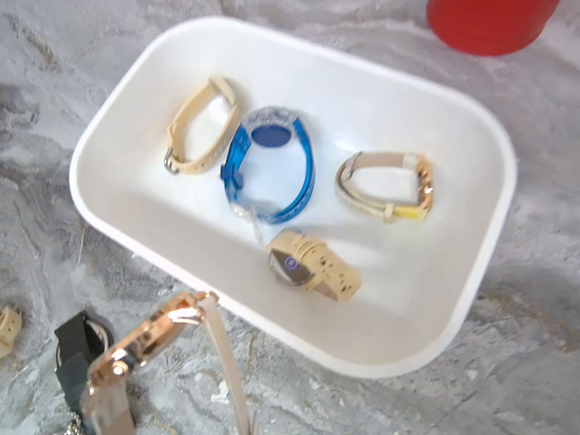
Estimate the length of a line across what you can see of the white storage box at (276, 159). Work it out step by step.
Physical span: about 24.2 cm
Endpoints: (128, 71), (480, 281)
Span in the image = sqrt((480 - 128)^2 + (281 - 71)^2) = 410 px
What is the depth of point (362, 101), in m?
0.253
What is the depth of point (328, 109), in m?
0.267
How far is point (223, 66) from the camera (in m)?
0.284
